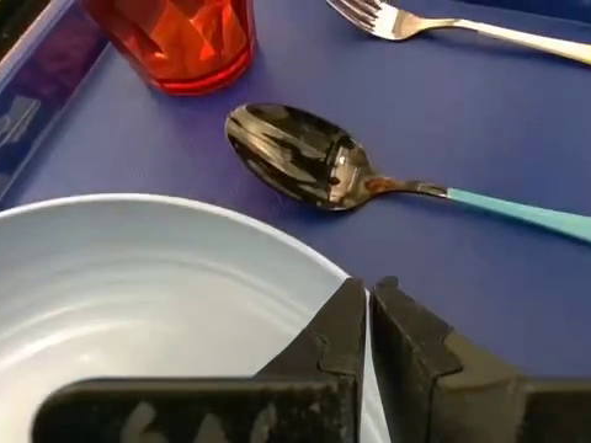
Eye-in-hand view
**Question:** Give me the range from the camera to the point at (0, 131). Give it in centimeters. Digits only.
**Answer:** 19.9

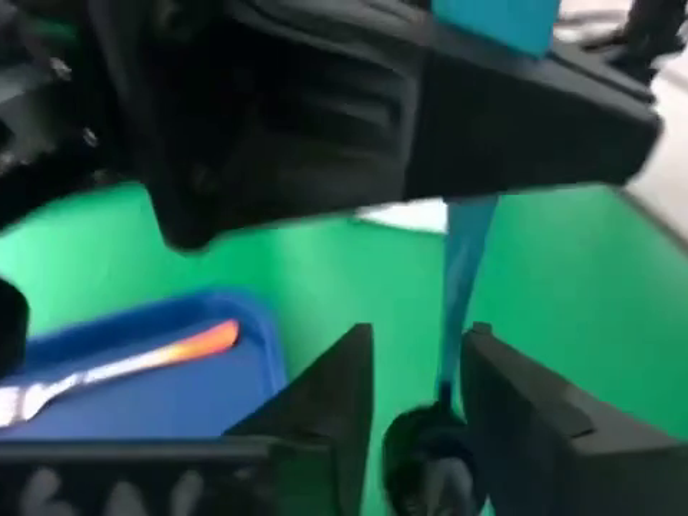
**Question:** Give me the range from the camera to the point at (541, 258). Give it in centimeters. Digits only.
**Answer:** 37.7

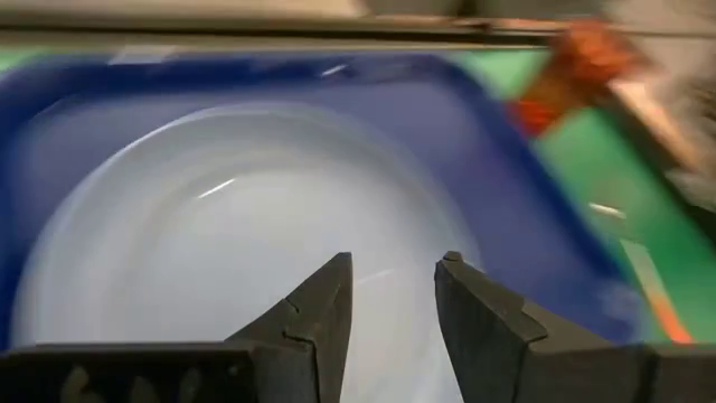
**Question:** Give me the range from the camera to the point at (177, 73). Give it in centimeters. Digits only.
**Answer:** 28.5

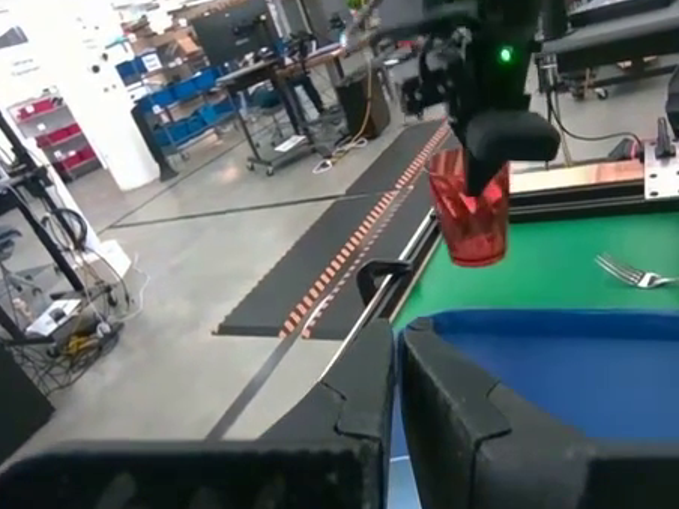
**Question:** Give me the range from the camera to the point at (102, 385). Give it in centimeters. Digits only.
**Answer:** 254.0

